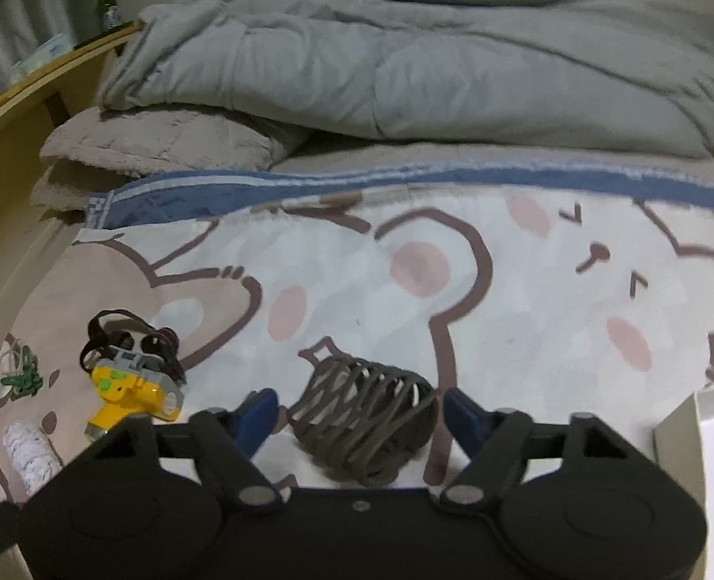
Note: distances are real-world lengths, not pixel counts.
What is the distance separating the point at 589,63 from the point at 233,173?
513 millimetres

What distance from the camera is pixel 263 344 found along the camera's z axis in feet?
0.832

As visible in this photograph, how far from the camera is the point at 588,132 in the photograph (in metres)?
0.363

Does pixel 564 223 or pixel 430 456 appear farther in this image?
pixel 564 223

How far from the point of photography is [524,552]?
3.8 cm

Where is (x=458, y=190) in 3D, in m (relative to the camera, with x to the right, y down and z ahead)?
(0.085, -0.084, 0.283)

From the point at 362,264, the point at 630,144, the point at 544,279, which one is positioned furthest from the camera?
the point at 630,144

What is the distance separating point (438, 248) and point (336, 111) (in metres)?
0.266

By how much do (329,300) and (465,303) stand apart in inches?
3.92

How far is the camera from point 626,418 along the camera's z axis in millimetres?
161

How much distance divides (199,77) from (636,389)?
55.1cm

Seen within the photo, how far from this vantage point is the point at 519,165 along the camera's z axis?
0.345 meters

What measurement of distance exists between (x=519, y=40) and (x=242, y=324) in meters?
0.515

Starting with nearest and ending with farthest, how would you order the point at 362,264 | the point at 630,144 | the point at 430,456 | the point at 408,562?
1. the point at 408,562
2. the point at 430,456
3. the point at 362,264
4. the point at 630,144

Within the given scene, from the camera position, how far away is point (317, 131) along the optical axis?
0.525 metres

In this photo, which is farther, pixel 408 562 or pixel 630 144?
pixel 630 144

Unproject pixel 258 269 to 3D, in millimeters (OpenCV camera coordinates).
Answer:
(-85, -19, 299)

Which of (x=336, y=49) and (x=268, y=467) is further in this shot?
(x=336, y=49)

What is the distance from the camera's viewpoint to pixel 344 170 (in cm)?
43.1

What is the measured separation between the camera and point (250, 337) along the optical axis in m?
0.260

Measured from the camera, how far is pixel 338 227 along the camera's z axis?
30.3 cm

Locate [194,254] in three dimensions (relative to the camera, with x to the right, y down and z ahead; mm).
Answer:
(-165, -37, 332)

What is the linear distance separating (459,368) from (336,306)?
10.0cm
